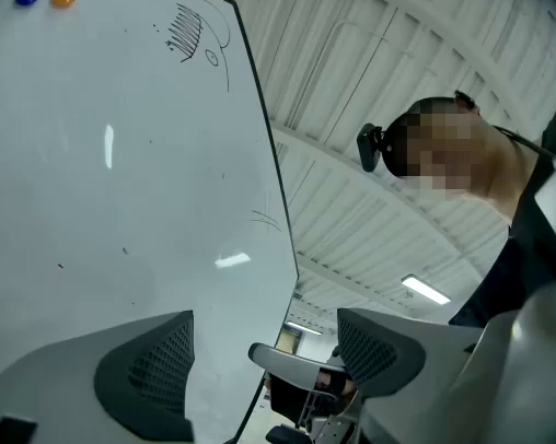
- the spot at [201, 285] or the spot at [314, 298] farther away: the spot at [314, 298]
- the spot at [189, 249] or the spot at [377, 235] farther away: the spot at [377, 235]
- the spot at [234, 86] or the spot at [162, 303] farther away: the spot at [234, 86]
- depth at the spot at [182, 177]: 216 mm
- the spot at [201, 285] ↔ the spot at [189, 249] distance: 84 mm
